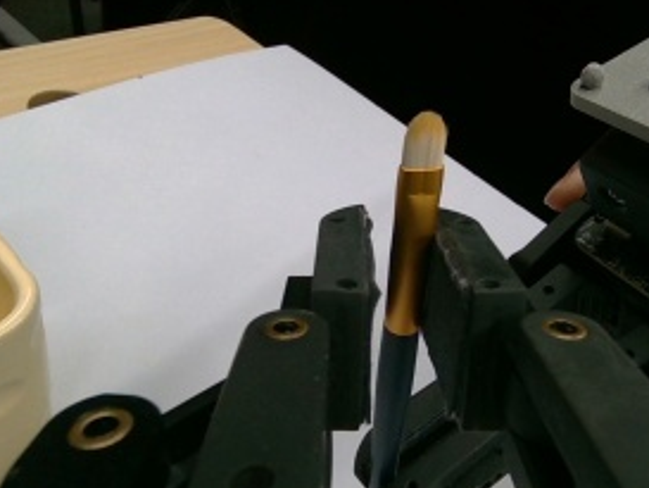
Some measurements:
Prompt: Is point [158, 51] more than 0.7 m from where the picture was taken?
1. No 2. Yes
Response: 1

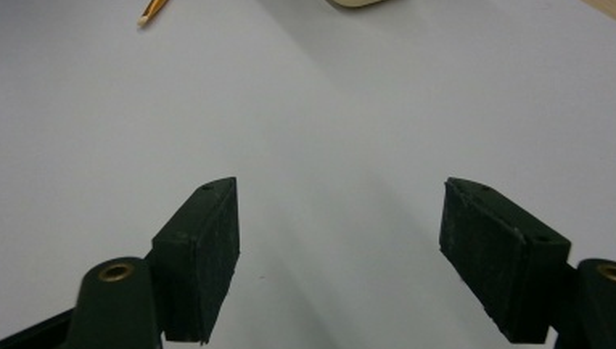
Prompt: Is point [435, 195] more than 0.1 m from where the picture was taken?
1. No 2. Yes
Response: 2

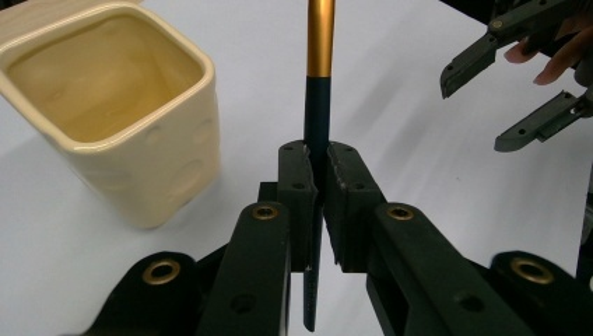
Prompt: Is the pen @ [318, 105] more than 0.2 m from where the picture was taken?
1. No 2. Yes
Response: 1

